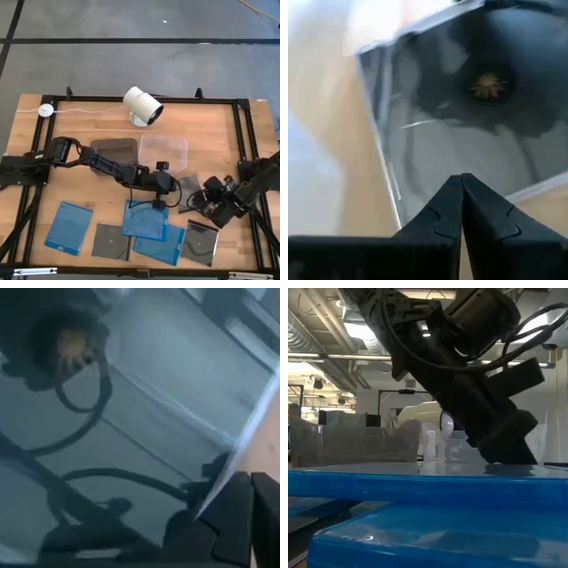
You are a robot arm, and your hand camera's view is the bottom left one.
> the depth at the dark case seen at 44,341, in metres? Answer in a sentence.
The camera is separated from the dark case seen at 44,341 by 0.149 metres.
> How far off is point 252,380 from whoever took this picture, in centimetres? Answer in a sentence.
Relative to the camera, point 252,380 sits at a depth of 12.9 centimetres.
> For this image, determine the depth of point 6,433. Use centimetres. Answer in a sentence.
The range from the camera to point 6,433 is 14.8 centimetres.
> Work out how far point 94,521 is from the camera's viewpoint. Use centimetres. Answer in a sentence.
Point 94,521 has a depth from the camera of 14.1 centimetres.
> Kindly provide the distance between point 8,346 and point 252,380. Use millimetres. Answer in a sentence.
In the real scene, point 8,346 and point 252,380 are separated by 92 millimetres, point to point.
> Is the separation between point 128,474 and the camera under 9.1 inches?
Yep
